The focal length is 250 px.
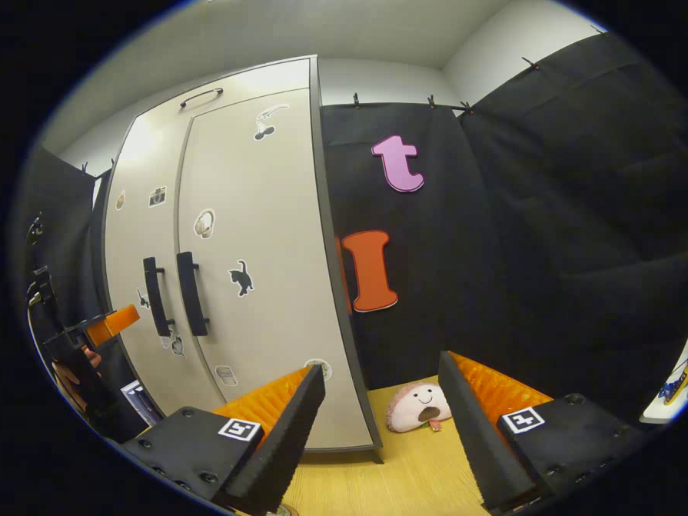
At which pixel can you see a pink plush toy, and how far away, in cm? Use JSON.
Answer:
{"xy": [418, 407], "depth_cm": 52.4}

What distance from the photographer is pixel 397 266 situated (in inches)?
34.51

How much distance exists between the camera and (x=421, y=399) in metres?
0.537

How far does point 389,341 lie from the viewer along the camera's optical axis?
875mm

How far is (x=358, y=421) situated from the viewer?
0.352 m

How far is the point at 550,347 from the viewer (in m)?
0.615

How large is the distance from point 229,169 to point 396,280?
2.293 ft

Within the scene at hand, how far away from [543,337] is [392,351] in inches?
23.94

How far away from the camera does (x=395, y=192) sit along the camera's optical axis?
2.894 feet

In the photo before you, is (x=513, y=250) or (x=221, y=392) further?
(x=513, y=250)

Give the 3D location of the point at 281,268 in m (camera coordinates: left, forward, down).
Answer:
(0.091, 0.350, 0.018)

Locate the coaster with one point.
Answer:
[280,515]

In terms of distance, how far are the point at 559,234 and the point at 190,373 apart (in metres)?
1.102

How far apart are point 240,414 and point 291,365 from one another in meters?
0.291

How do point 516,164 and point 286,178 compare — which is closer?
point 286,178

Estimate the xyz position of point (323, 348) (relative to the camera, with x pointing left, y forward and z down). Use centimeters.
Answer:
(3.4, 35.0, 15.6)

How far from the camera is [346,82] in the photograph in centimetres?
119.3

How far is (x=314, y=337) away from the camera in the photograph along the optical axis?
34.9cm

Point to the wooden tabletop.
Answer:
[410,482]

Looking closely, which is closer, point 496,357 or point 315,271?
point 315,271
